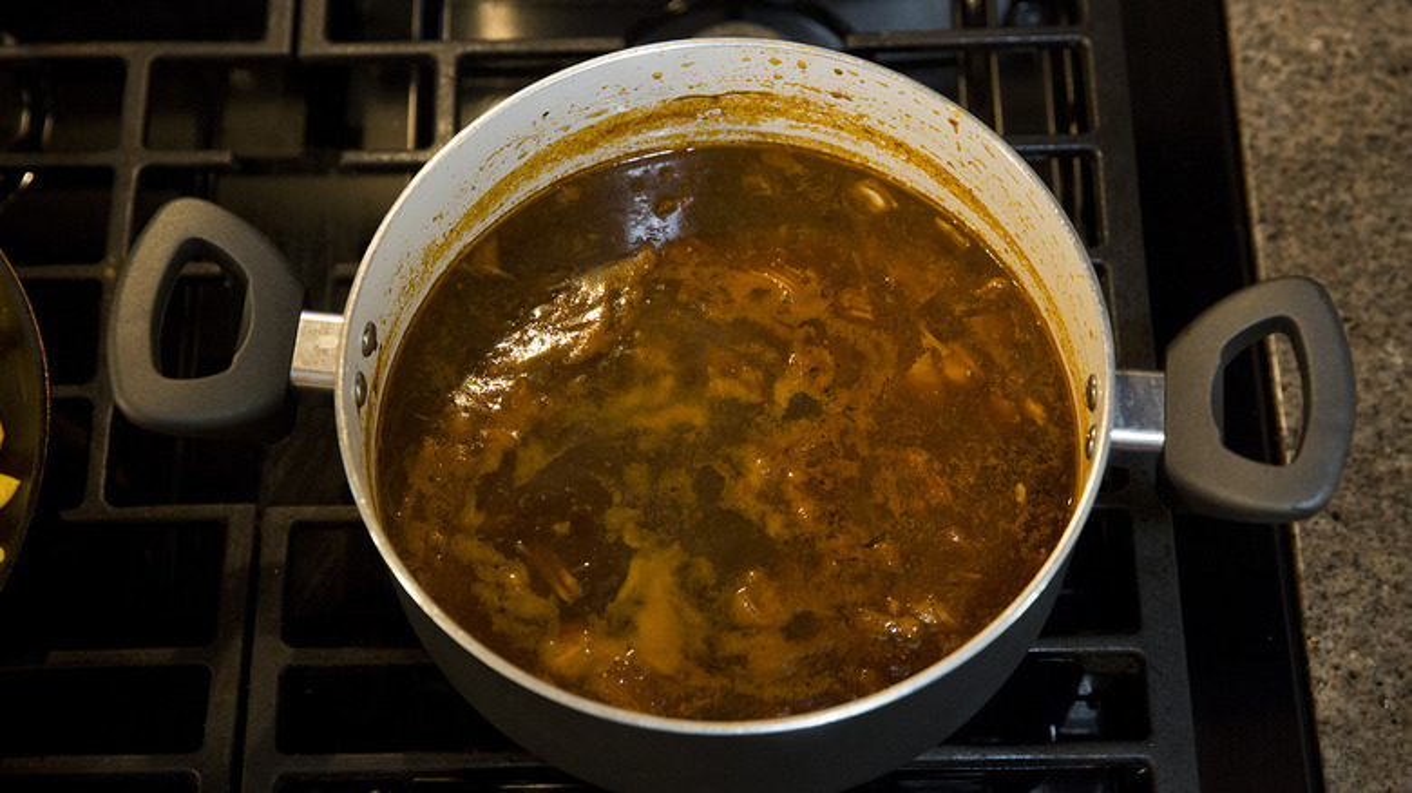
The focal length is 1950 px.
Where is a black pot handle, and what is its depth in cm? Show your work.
Position in the image: (1204, 419)
Endpoints: (1230, 516), (1291, 277)
Size in the image = sqrt((1291 - 1230)^2 + (516 - 277)^2) = 247 px
Actual size: about 8.1 cm
Depth = focal length * actual size / size in the image = 1950 * 8.1 / 247 = 63.9 cm
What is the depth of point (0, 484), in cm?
71.5
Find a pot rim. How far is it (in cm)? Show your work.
Position in the image: (770, 723)
Endpoints: (346, 457), (1112, 386)
Size in the image = sqrt((1112 - 346)^2 + (457 - 386)^2) = 769 px
Actual size: about 24.1 cm
Depth = focal length * actual size / size in the image = 1950 * 24.1 / 769 = 61.1 cm
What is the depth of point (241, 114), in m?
0.84
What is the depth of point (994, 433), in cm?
70.7
